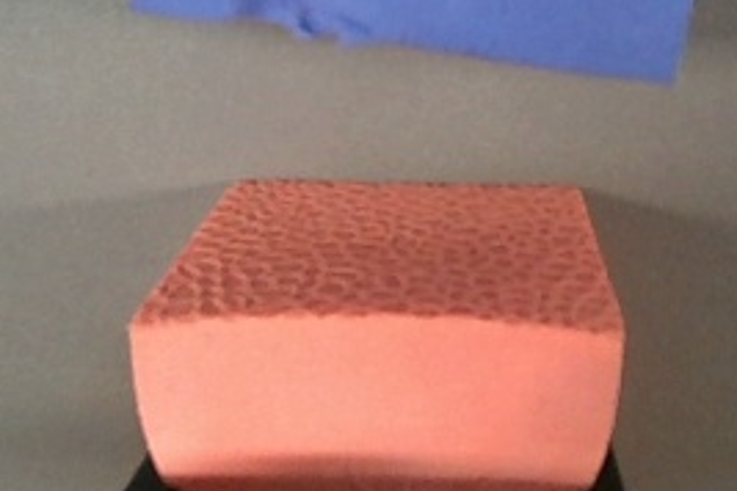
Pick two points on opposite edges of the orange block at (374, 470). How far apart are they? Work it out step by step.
Physical span ≈ 5.5 cm
Edge pixels: (159, 468), (592, 474)
Apparent span = √((592 - 159)² + (474 - 468)²) = 433 px
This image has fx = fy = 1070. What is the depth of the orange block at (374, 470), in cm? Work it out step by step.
Depth = focal length × physical span / apparent span = 1070 × 5.5 / 433 = 13.6 cm
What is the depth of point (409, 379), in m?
0.133
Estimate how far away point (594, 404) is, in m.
0.134
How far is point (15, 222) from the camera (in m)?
0.185
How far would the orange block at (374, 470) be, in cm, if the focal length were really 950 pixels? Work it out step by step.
Depth = focal length × physical span / apparent span = 950 × 5.5 / 433 = 12.1 cm
